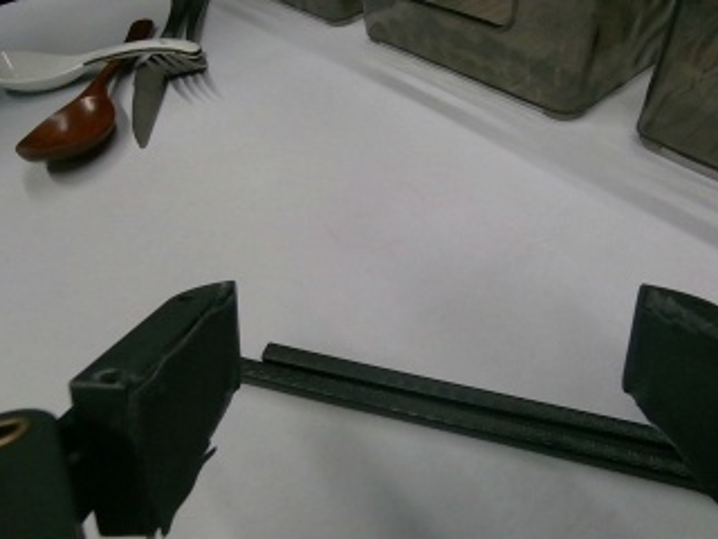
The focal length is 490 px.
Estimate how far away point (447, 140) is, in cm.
21.6
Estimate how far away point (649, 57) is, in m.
0.224
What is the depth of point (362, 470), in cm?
12.7
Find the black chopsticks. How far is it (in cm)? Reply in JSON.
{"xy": [470, 405], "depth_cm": 13.2}
